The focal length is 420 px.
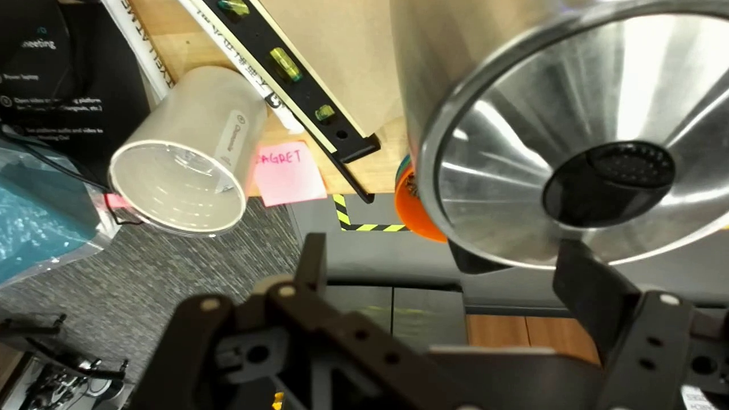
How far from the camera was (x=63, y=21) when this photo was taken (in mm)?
322

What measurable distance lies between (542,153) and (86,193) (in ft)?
1.116

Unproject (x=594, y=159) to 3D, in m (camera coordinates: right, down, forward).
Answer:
(0.070, -0.014, 0.128)

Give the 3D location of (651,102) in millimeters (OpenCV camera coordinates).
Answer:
(78, -28, 114)

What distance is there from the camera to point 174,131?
0.953 ft

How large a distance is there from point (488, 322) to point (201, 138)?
98.89 inches

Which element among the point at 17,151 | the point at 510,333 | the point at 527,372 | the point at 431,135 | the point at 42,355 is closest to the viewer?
the point at 527,372

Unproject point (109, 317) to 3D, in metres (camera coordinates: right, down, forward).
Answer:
(-1.634, 0.721, 2.677)

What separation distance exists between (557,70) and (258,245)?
2.197 metres

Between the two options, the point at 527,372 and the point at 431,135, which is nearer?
the point at 527,372

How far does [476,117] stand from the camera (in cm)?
12.5

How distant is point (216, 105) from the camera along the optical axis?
0.326 meters

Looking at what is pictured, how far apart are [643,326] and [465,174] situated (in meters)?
0.067

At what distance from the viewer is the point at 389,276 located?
251.0 centimetres

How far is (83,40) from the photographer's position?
1.122 ft

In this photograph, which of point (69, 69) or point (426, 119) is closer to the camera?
point (426, 119)

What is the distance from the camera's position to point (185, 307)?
103 millimetres

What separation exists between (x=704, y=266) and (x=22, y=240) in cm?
277.8

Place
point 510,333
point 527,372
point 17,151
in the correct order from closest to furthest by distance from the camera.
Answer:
point 527,372
point 17,151
point 510,333

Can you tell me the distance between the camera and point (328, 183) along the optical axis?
1.543ft

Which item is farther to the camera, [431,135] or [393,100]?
[393,100]

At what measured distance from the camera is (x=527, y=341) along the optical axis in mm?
2390

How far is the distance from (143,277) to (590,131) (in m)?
2.550
